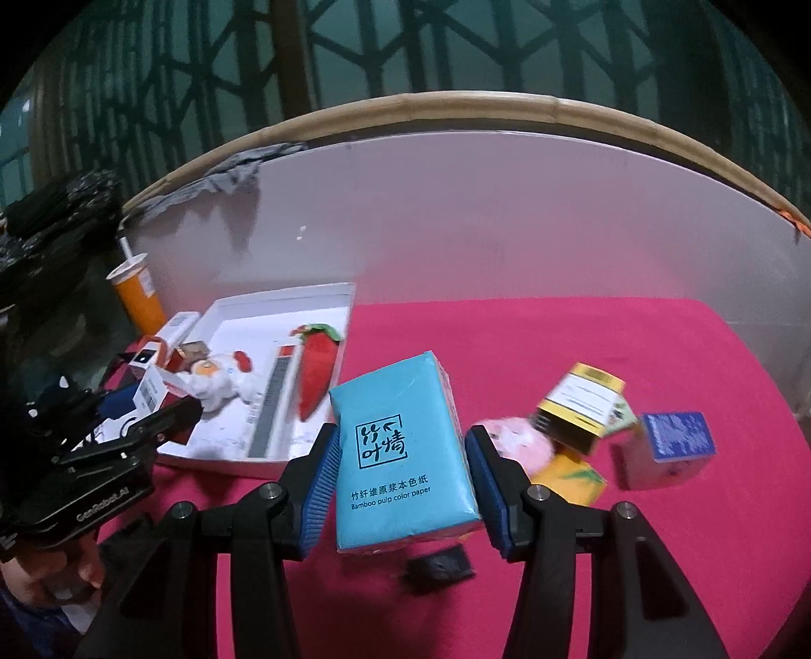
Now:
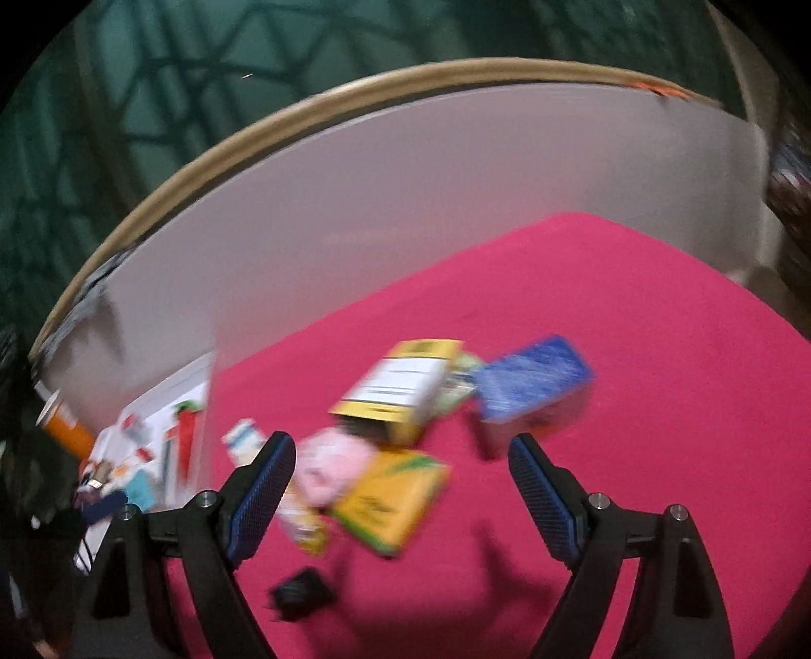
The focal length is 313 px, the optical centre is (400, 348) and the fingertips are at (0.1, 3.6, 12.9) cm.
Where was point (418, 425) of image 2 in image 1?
[600, 442]
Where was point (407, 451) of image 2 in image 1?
[582, 461]
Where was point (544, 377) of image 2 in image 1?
[687, 439]
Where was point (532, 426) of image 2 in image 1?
[667, 473]
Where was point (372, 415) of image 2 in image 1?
[579, 423]
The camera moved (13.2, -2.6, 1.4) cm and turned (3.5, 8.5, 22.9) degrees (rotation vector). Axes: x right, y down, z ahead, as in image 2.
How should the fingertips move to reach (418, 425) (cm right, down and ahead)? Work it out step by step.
Same point in image 1: (600, 442)
Lens distortion: too large to triangulate
Estimated depth ~ 20.6 cm
Right of the camera = (x - centre x) * depth / focal length = (418 - 400) * 20.6 / 313 = 1.2 cm
Down from the camera = (y - centre y) * depth / focal length = (425 - 348) * 20.6 / 313 = 5.1 cm
Offset = (right, down, depth) - fingertips = (1.2, 5.1, 20.6) - (0.1, 3.6, 12.9) = (1.1, 1.5, 7.7) cm
Between the fingers? no
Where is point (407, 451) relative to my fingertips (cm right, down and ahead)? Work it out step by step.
Same point in image 1: (582, 461)
Lens distortion: too large to triangulate
Estimated depth ~ 20.7 cm
Right of the camera ~ 0.5 cm
Down from the camera ~ 7.1 cm
Offset = (right, down, depth) - fingertips = (0.5, 7.1, 20.7) - (0.1, 3.6, 12.9) = (0.4, 3.5, 7.8) cm
Between the fingers? no
